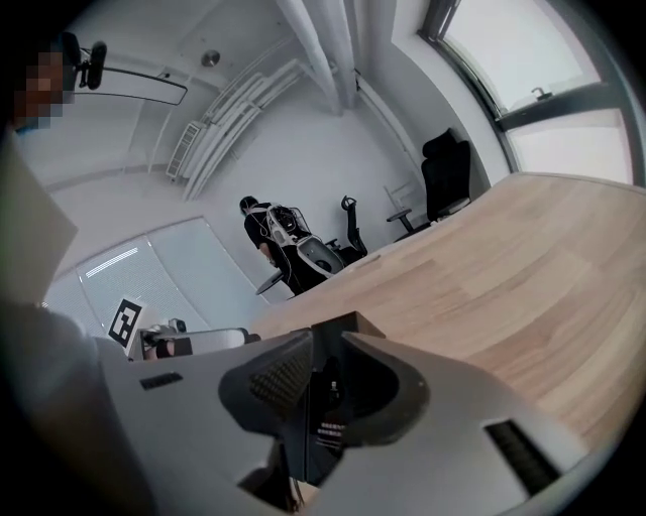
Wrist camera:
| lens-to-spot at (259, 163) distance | 2.04 m |
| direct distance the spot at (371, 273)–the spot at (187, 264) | 2.56 m |
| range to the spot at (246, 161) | 2.06 m |
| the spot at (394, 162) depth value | 1.67 m |
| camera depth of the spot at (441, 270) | 0.27 m |
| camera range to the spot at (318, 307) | 0.47 m |
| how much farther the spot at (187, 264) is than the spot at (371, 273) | 1.35 m |
